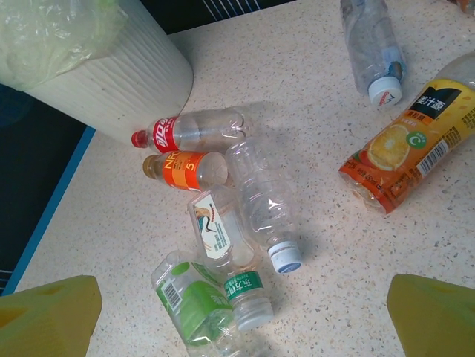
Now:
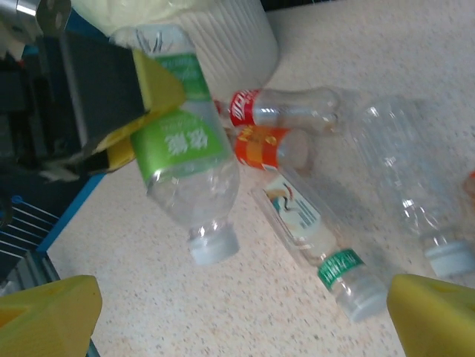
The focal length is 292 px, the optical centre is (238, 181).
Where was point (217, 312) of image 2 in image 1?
hidden
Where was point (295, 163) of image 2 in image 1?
[217, 180]
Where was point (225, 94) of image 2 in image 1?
[148, 123]
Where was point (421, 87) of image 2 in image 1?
[309, 93]
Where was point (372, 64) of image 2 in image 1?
[271, 76]
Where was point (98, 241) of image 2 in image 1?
hidden
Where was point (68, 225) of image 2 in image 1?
[23, 277]
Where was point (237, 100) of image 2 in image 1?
[158, 130]
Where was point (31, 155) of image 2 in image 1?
moved
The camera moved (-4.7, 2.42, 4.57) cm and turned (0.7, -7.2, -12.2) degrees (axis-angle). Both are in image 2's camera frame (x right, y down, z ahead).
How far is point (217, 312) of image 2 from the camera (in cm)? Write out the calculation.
In image 1: hidden, so can't triangulate
Depth: about 33.3 cm
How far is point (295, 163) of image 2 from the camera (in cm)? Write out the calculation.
In image 1: (217, 180)
Lens distortion: small
Without the rotation = (217, 180) rotated by (-0.7, 7.2, 12.2) degrees = (254, 183)
Parallax in x = 254 - 295 = -41 px
Pixels from centre = 254 - 238 = 16 px
Depth = (focal length * move right - pixels from centre * move ahead) / parallax = (292 * (-4.7) - 16 * 4.57) / (-41) = (-1372.4 - 73.12) / (-41) = -1445.52 / (-41) = 35.3 cm
